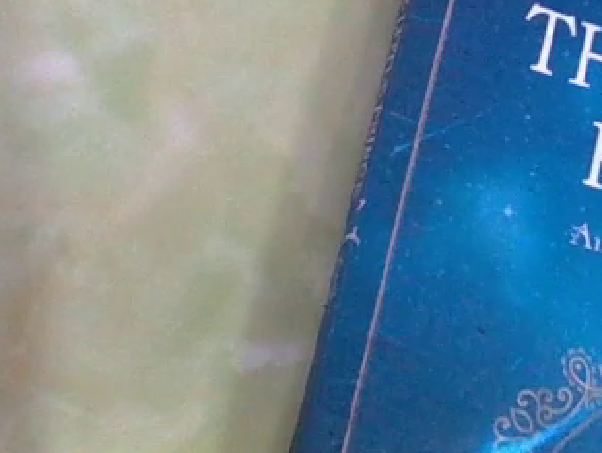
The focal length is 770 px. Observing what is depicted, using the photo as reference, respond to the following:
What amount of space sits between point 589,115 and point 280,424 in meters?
0.084

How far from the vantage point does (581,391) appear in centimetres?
13.7

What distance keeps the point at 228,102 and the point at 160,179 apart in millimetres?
19

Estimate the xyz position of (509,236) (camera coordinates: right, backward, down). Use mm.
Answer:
(39, -140, 2)

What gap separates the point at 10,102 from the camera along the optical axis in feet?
0.475

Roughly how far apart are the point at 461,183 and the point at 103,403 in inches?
2.98

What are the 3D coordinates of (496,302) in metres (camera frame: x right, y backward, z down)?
(0.036, -0.138, 0.014)

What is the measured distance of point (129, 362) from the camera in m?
0.141

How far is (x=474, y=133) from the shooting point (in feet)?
0.469

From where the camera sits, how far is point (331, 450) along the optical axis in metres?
0.132

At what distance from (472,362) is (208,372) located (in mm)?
48

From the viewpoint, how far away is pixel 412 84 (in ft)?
0.471

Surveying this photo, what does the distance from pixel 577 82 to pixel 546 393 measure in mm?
61

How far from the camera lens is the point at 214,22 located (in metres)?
0.151

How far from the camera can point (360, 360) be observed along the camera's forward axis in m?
0.135

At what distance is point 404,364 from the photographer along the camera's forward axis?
0.136 m

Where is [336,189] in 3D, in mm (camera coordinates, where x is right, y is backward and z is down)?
(7, -149, -7)

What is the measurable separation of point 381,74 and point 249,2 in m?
0.028
